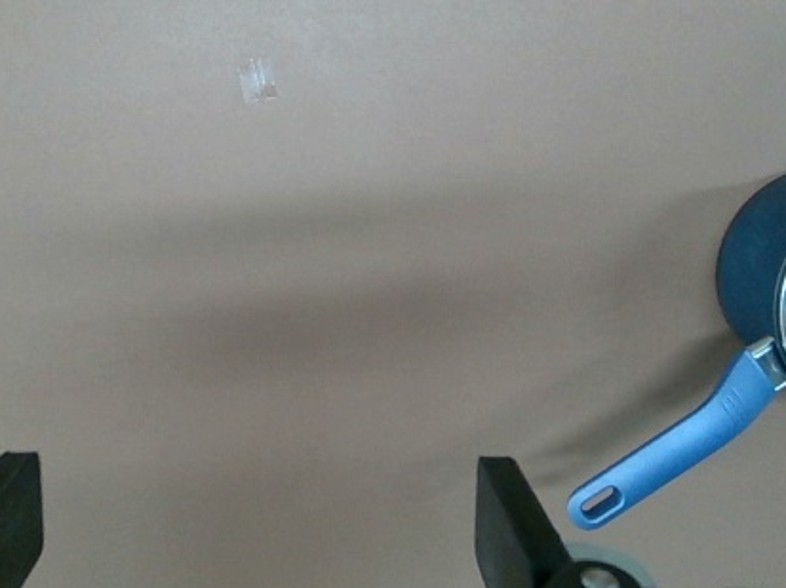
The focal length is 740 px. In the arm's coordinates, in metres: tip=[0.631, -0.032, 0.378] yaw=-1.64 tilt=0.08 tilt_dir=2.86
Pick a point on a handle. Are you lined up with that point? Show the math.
Handle: pixel (748, 387)
Where the gripper would land: (302, 191)
Error right in the image ≈ 0.291 m
Error up in the image ≈ -0.121 m
Image right, in the arm's axes = (cos(yaw), sin(yaw)) = (cos(-1.64), sin(-1.64)) = (-0.069, -0.998)
Image up, in the arm's axes = (-sin(yaw), cos(yaw)) = (0.998, -0.069)
Move = error right · image right + error up · image up = 0.291 · (-0.069, -0.998) + (-0.121) · (0.998, -0.069) = (-0.141, -0.282) m
Target = tip + move = (0.631, -0.032) + (-0.141, -0.282) = (0.490, -0.314) m
Distance to move = √((-0.141)² + (-0.282)²) = 0.315 m
Lined up (within 0.02 m)? 0.315 ≥ 0.02, so no
